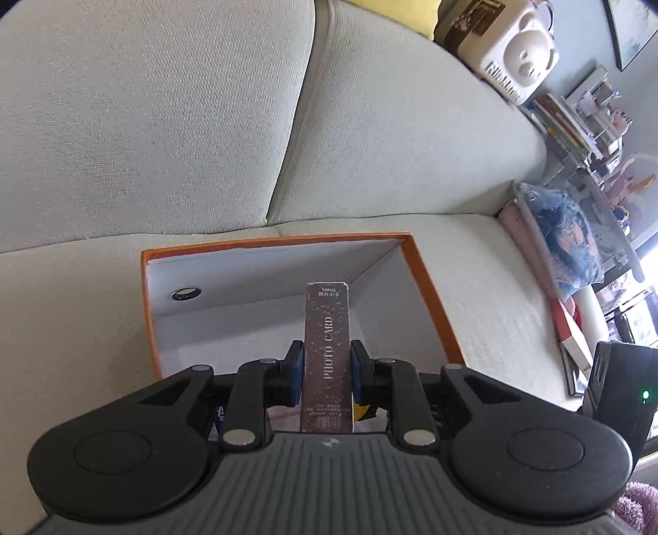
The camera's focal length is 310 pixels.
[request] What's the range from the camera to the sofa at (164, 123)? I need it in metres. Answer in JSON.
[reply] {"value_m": 0.231}
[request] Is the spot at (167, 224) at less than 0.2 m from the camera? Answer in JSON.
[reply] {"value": false}
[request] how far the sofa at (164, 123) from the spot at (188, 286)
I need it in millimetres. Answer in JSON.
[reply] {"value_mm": 161}
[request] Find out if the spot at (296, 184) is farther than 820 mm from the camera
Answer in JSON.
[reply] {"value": false}
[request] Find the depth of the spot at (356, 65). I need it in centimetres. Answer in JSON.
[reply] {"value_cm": 30.5}
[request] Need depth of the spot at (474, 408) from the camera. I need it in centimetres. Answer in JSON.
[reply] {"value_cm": 6.7}
